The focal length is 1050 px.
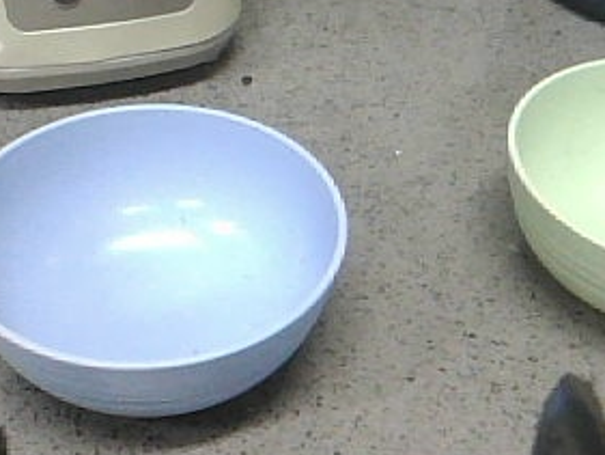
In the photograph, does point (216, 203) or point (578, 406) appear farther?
point (216, 203)

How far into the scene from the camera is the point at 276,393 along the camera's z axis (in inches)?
14.71

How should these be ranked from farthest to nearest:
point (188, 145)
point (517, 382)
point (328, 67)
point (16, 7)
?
point (328, 67), point (16, 7), point (188, 145), point (517, 382)

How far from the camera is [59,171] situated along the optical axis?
0.40 m

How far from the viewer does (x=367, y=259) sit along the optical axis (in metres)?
0.43

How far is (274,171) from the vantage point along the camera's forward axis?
0.40 meters

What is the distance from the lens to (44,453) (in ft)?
1.15

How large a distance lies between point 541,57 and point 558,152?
126mm

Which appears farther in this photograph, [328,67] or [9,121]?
[328,67]

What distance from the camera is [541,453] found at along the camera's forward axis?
112mm

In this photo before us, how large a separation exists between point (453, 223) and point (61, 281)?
0.538 ft

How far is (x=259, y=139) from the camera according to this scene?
1.306 feet

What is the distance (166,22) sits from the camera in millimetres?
482

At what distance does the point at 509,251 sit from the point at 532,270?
0.01 metres

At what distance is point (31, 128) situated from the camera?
1.596 ft

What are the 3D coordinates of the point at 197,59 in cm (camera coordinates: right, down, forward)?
(-5.0, -7.9, 50.5)

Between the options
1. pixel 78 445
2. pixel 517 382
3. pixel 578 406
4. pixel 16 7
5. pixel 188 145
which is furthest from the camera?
pixel 16 7

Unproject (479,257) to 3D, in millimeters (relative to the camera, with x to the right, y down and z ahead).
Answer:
(72, 12, 430)

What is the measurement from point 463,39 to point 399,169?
119mm

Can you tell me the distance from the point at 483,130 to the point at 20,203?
0.22 metres

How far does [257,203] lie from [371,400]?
0.09 m

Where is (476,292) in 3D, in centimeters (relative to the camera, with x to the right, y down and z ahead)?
(6.9, 2.5, 41.5)
